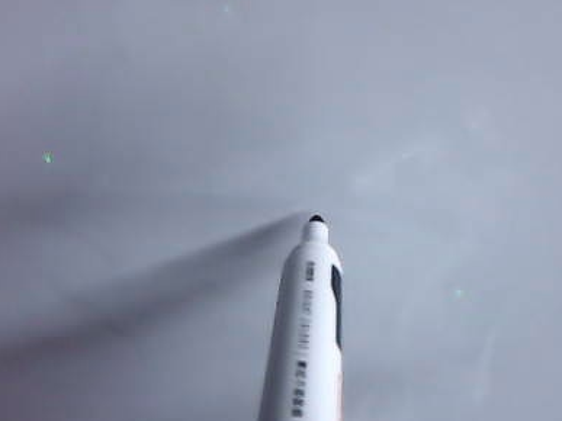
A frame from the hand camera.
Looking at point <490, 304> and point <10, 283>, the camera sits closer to point <490, 304>.
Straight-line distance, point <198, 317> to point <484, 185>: 10.4 cm.
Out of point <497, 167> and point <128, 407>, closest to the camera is point <497, 167>.
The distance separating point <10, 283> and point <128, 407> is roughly 5.9 cm.
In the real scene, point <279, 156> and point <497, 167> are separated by 6.4 cm, point to point.
